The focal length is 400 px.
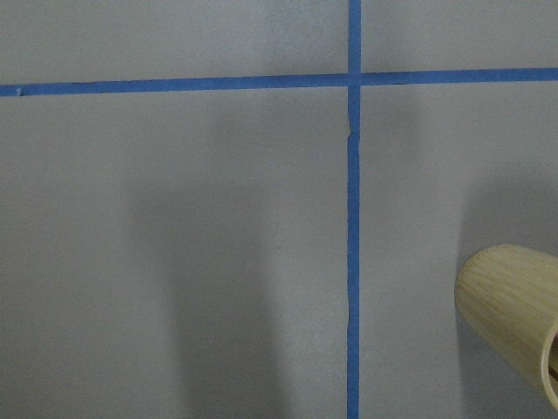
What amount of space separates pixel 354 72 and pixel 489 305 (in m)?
0.201

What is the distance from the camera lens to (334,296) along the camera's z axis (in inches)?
13.40

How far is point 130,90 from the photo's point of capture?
341 millimetres

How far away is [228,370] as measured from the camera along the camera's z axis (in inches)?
13.81

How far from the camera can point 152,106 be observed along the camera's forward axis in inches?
13.43

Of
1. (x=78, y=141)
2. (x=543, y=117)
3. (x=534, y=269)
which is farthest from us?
(x=78, y=141)

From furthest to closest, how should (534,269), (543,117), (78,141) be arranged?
(78,141)
(543,117)
(534,269)

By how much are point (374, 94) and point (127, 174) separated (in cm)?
21.8

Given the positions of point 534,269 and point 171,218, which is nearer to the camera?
point 534,269

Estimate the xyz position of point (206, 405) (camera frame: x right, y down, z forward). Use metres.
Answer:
(-0.065, 0.173, 0.354)

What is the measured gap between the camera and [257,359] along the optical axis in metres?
0.348

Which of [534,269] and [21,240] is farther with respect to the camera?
[21,240]

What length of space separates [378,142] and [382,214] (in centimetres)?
5.9

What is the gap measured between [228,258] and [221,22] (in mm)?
197

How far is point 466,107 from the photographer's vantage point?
32.3 centimetres

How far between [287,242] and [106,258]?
159 mm

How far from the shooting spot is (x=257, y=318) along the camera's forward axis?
1.136ft

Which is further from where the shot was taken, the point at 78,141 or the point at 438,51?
the point at 78,141

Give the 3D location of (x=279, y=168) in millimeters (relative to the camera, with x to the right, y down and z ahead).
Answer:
(-1, -34, 337)

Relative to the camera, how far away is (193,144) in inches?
13.40

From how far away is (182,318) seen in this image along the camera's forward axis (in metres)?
0.351

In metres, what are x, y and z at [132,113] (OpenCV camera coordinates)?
(-0.126, -0.080, 0.343)
